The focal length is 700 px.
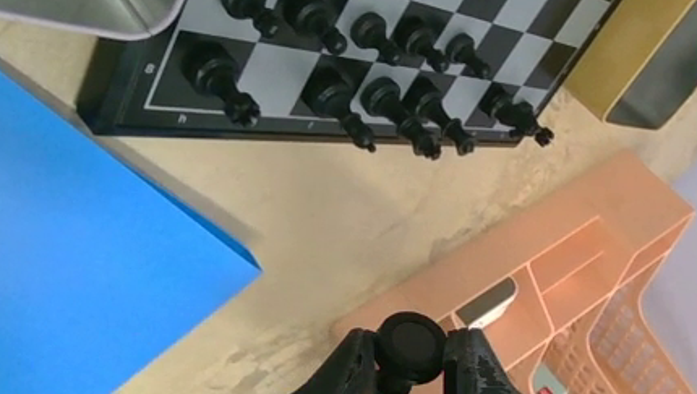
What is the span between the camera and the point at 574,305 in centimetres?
58.7

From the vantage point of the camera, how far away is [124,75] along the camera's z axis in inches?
9.63

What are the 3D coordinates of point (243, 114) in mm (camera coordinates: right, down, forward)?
(-34, -28, 247)

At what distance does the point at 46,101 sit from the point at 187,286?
123 millimetres

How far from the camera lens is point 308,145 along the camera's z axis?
35.4 centimetres

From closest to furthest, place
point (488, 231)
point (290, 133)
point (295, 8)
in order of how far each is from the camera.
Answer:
1. point (295, 8)
2. point (290, 133)
3. point (488, 231)

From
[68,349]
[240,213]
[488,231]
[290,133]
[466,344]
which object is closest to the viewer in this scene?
[466,344]

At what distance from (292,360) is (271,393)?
0.038 metres

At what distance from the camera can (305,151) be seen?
354mm

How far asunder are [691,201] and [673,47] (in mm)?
480

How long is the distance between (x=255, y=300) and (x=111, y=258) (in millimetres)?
134

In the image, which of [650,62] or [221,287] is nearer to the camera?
[221,287]

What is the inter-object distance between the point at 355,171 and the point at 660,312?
58.9 centimetres

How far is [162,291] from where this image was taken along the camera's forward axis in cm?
34.0

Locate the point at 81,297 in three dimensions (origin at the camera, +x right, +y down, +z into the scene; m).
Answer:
(-0.112, 0.043, 0.316)

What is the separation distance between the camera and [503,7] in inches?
13.15

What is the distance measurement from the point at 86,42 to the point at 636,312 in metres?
0.632

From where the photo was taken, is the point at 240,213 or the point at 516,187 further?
the point at 516,187

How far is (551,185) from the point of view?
581 millimetres

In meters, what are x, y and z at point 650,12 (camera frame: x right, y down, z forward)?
(0.176, -0.108, 0.387)

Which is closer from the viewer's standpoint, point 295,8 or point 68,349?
point 295,8

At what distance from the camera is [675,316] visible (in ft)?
2.639

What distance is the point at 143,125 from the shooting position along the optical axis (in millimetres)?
263
